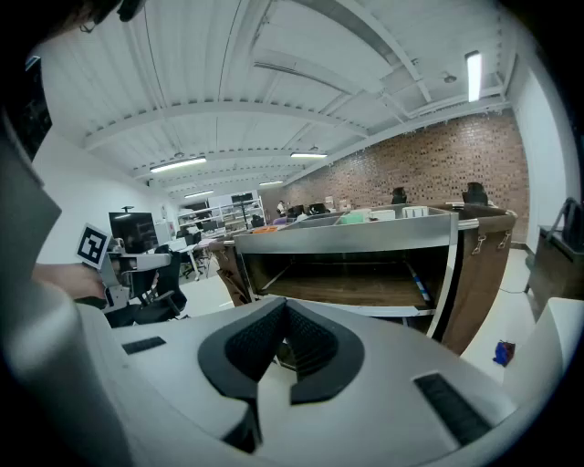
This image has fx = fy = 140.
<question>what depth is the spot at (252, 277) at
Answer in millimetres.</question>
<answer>That's 632mm.</answer>
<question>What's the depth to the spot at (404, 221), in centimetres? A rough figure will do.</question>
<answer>It's roughly 27cm from the lens.</answer>
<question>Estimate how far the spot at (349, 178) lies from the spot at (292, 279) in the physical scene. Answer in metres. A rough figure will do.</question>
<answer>Close to 3.97m.</answer>
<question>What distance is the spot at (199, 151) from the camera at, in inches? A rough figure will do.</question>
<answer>I'd estimate 98in.</answer>
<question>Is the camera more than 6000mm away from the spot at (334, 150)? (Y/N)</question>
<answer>N</answer>
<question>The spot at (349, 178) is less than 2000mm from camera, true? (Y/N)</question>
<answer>N</answer>
